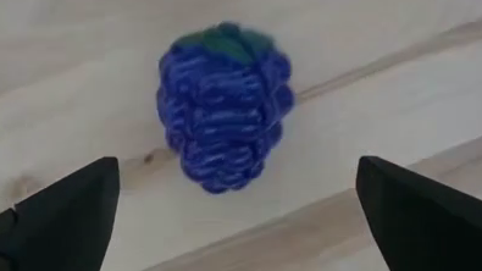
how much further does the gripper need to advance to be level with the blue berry around 0.8 inches
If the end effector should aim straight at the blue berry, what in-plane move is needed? 0.1 inches left, 0.5 inches up
